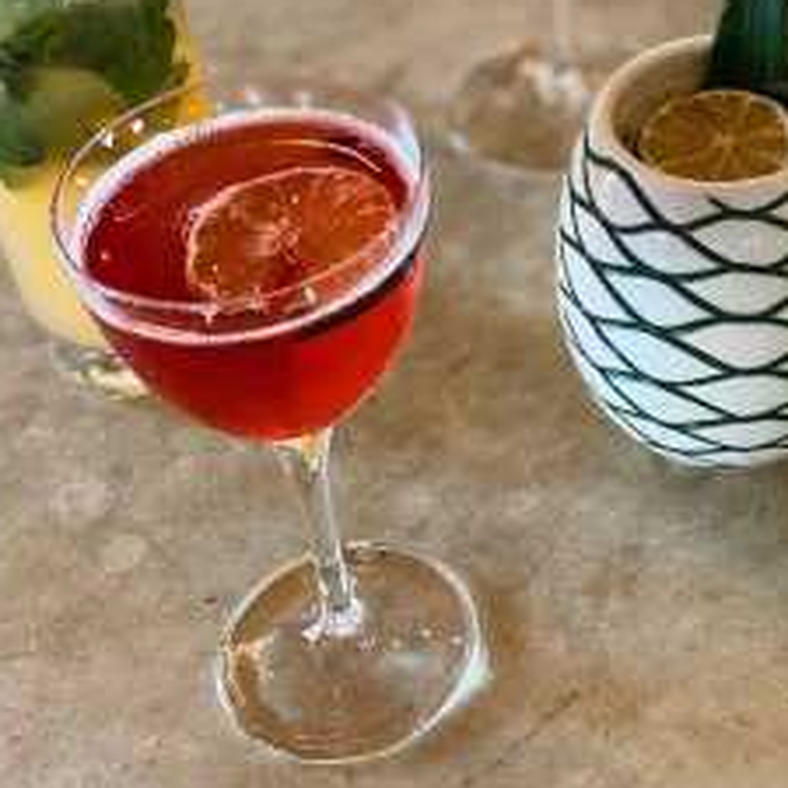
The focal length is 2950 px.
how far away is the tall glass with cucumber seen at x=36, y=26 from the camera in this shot 76.4 cm.
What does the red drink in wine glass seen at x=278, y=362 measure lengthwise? 17.0 cm.
